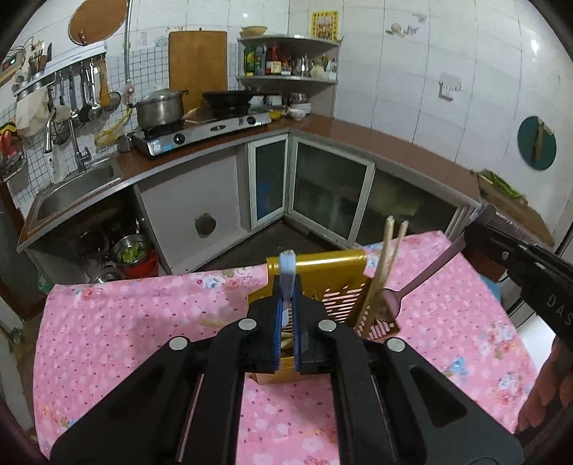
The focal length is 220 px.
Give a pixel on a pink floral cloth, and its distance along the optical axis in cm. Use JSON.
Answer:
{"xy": [118, 322], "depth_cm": 27.5}

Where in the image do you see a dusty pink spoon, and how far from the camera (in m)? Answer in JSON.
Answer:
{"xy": [389, 302], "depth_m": 0.214}

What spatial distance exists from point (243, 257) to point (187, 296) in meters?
1.072

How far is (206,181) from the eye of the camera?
41.40 inches

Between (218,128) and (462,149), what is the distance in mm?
1463

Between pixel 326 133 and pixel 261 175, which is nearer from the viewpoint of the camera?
pixel 326 133

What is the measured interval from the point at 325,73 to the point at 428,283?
1.554 metres

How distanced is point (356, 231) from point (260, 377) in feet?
3.721

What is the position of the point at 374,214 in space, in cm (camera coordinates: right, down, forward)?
(48.9, -7.7, 115.7)

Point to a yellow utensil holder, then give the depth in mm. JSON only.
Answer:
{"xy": [333, 283], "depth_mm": 235}

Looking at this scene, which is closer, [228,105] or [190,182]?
[190,182]

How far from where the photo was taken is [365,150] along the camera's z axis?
98.6 cm

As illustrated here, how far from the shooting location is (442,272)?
1.363ft

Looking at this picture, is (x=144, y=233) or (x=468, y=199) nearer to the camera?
(x=468, y=199)

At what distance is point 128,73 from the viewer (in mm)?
770

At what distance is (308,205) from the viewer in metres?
1.473

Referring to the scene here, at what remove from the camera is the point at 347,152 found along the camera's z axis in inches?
41.34

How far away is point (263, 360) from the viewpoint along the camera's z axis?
6.2 cm

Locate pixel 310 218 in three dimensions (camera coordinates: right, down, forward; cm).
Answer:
(16.7, -6.6, 151.1)

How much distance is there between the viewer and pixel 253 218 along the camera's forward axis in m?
1.391
